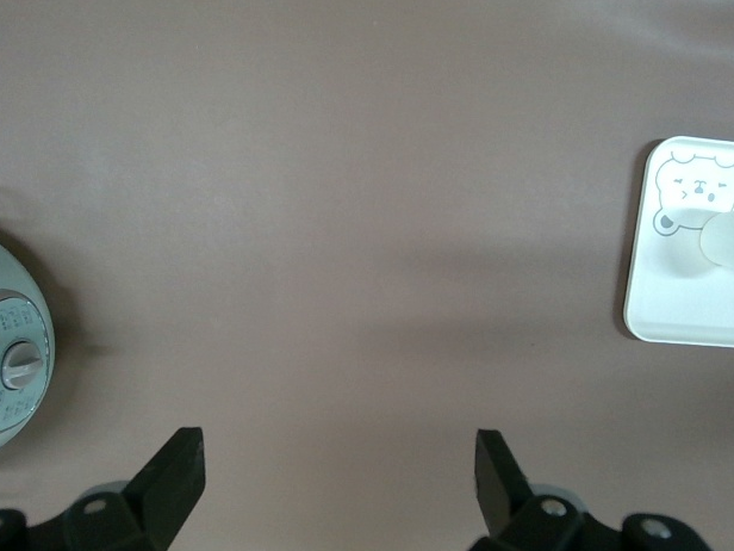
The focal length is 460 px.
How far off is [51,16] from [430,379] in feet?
1.703

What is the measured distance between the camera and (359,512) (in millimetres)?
516

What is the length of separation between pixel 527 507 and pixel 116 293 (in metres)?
0.469

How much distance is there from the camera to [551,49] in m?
0.473

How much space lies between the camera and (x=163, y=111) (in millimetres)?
454

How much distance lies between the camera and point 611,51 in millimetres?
478

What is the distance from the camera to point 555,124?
0.482 metres

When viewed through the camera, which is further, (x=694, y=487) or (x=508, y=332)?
(x=694, y=487)

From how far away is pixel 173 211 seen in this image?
1.528 feet

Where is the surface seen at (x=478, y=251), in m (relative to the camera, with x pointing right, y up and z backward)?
(0.119, 0.026, -0.492)

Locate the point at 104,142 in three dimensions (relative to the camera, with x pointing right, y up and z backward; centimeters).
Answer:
(-25.9, 13.1, -45.4)

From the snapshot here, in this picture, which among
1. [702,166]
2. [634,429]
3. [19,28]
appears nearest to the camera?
[19,28]

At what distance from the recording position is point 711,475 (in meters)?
0.541

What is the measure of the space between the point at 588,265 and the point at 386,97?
28.1 centimetres

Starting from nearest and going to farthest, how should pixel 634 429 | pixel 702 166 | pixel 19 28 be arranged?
pixel 19 28
pixel 702 166
pixel 634 429

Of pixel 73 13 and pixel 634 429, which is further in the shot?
pixel 634 429

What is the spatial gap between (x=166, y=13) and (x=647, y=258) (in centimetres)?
55.6

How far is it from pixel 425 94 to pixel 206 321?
324mm

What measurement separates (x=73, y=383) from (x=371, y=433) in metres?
0.319

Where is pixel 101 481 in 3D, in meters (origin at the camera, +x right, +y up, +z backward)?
(-0.286, -0.222, -0.493)

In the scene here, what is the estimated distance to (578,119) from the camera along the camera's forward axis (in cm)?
48.3

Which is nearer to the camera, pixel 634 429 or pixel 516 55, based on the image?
pixel 516 55

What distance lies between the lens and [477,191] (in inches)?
19.08
